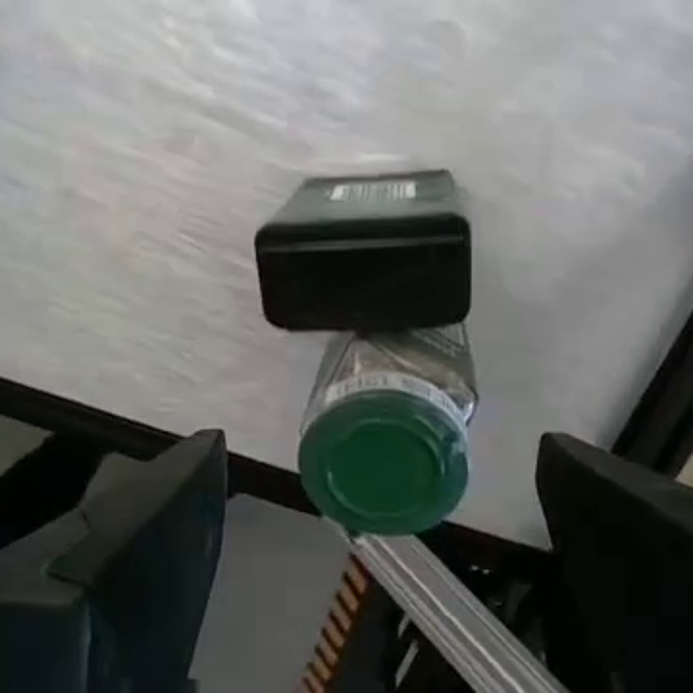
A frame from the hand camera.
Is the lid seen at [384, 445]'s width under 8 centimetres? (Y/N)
Y

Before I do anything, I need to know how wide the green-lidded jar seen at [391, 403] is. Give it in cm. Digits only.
4.1

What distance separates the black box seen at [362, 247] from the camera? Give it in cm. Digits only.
16.5

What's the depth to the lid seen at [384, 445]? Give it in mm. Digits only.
157

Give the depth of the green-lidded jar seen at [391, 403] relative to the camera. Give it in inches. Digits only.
6.1

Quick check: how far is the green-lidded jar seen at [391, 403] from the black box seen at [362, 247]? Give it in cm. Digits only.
4.2

